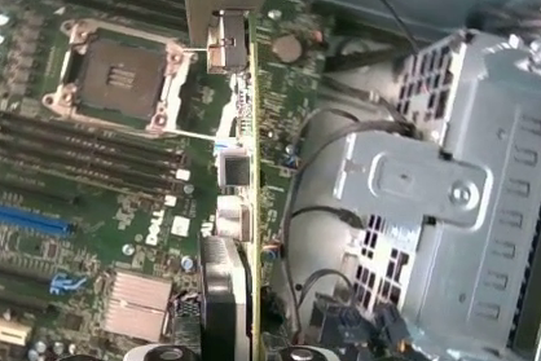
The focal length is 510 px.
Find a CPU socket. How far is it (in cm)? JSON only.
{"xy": [122, 73], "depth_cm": 37.3}
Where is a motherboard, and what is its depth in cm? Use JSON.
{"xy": [70, 163], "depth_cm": 37.2}
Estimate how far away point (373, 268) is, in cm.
35.8
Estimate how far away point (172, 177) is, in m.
0.373
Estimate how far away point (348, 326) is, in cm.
29.0
